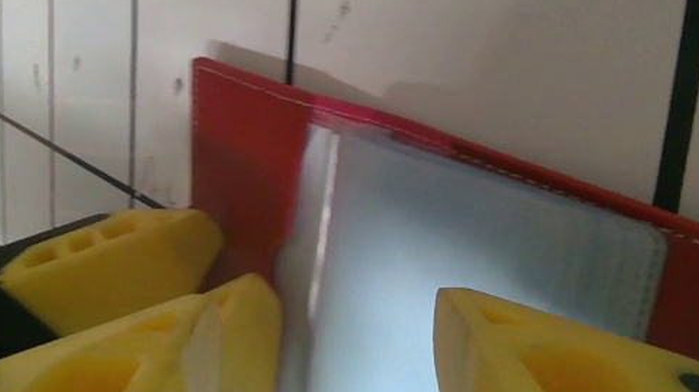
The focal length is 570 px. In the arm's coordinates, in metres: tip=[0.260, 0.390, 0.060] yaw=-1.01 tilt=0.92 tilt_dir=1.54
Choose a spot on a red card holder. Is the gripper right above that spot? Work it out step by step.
Red card holder: at (251, 120)
Going straight down, the gripper lands at: (446, 278)
Error right in the image ≈ -0.073 m
Error up in the image ≈ 0.033 m
Image right, in the arm's axes = (cos(yaw), sin(yaw)) = (cos(-1.01), sin(-1.01)) = (0.532, -0.847)
Image up, in the arm's axes = (-sin(yaw), cos(yaw)) = (0.847, 0.532)
Move = error right × image right + error up × image up = -0.073 × (0.532, -0.847) + 0.033 × (0.847, 0.532) = (-0.011, 0.079) m
Goal = tip + move = (0.260, 0.390) + (-0.011, 0.079) = (0.249, 0.469) m
Length of the move = √((-0.011)² + 0.079²) = 0.080 m
Lined up (within 0.02 m)? 0.080 ≥ 0.02, so no
